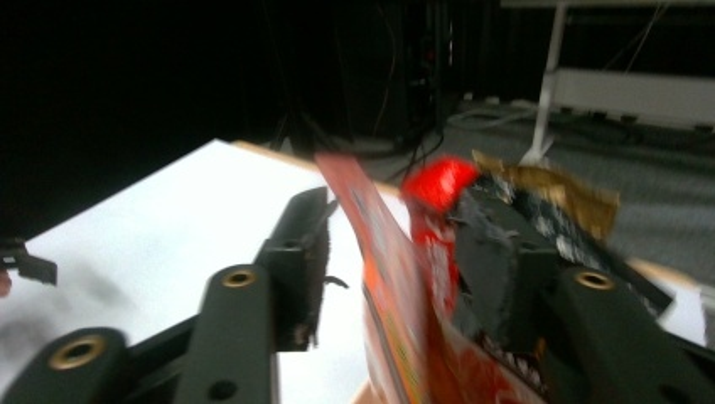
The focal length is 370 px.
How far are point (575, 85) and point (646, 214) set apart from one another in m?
0.558

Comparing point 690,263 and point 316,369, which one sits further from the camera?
point 690,263

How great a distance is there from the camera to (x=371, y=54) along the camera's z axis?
60.43 inches

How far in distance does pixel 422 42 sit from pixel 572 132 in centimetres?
87.4

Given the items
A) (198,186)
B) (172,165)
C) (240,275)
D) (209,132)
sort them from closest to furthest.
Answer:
(240,275), (198,186), (172,165), (209,132)

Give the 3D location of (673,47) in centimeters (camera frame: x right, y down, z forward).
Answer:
(123.0, -59.7, 141.4)

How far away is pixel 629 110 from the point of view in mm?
1394

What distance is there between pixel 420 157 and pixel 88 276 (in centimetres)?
152.9

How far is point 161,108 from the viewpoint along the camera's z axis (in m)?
1.269

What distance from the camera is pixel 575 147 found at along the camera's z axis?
1710 millimetres

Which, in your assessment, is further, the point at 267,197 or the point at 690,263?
the point at 690,263

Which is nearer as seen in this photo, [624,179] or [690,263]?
[690,263]

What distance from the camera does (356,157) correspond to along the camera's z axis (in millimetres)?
1855

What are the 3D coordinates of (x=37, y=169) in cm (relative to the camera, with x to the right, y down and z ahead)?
(-86.2, -8.8, 98.5)

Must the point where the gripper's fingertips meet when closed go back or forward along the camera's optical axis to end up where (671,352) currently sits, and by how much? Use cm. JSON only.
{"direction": "back", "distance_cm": 6.2}

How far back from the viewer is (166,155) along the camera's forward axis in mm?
1323

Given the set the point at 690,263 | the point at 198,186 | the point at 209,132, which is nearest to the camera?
the point at 198,186

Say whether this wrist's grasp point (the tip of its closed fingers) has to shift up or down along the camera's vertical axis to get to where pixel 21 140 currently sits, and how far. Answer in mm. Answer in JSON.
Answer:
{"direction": "up", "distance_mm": 164}

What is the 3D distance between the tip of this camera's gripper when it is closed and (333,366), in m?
0.274

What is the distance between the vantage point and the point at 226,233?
52.3 centimetres

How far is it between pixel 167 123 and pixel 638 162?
1904mm

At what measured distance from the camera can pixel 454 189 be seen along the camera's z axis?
0.207m

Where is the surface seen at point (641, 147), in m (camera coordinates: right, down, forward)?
(1.288, -0.245, 1.643)

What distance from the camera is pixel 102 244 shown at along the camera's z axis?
21.18 inches

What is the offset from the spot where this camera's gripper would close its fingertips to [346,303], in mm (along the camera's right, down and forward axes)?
(-20, 104, 284)

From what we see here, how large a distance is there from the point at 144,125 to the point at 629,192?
1.805 meters

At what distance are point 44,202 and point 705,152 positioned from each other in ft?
7.971
